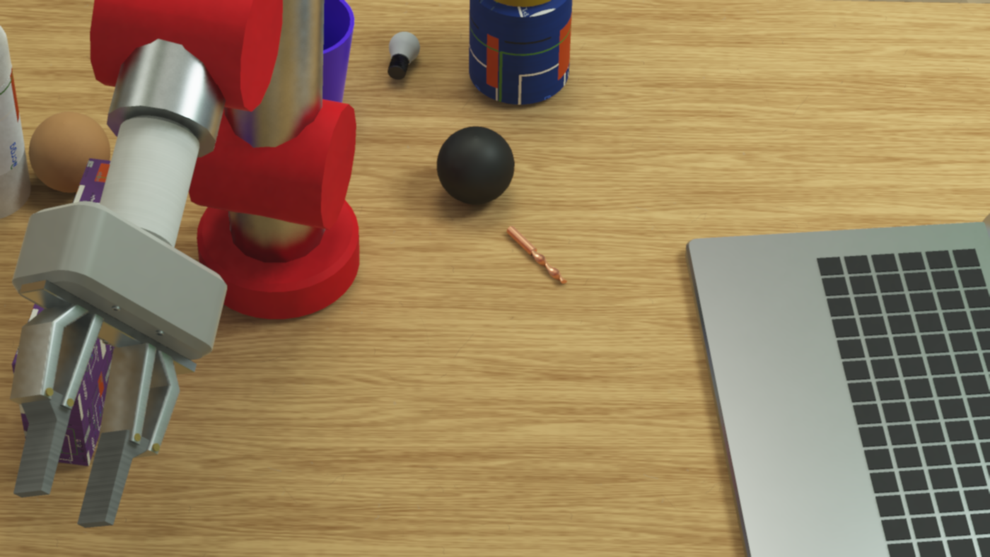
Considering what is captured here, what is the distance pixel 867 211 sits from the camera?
185.6 centimetres

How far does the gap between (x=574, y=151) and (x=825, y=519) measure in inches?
14.74

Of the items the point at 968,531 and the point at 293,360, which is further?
the point at 293,360

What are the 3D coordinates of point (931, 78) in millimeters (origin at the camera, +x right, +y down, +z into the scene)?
(325, -149, 1952)

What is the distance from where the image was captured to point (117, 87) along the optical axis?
151.2cm

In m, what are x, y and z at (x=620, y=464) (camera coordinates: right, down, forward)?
(0.081, 0.120, 1.696)

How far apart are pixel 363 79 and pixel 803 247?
359 millimetres

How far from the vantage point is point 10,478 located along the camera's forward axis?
66.17 inches

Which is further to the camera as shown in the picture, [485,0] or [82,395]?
[485,0]

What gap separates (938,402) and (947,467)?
0.055 m

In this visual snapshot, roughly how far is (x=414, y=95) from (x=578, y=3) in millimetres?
162

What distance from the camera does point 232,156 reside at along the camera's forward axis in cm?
169.8

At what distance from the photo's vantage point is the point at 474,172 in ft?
5.956

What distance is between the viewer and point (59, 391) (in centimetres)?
142.5

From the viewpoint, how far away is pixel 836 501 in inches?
65.44

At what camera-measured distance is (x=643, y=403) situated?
1.731 metres

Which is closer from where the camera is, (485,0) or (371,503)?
(371,503)

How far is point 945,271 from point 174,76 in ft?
1.930

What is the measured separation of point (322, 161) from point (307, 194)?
0.024 meters

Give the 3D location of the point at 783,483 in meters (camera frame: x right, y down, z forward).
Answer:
(0.184, 0.131, 1.671)

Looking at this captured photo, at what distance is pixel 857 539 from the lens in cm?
164.2
